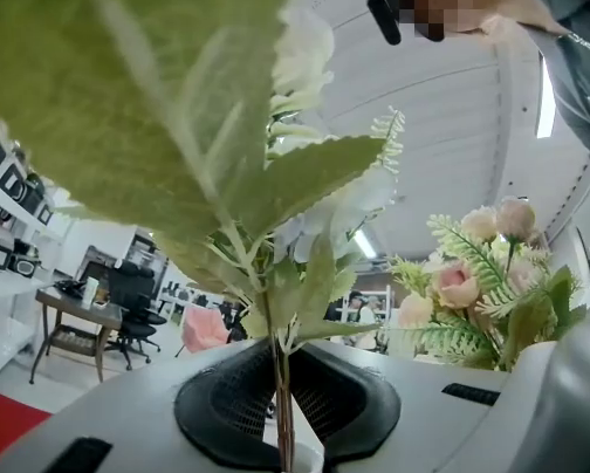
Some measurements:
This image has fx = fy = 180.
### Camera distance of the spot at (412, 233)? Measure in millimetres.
3257

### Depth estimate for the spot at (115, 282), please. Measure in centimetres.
138.0

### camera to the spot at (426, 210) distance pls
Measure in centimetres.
263.0

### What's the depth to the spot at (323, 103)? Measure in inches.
61.5

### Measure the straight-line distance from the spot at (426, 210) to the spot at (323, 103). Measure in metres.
2.338

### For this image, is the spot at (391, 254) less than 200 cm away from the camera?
nope

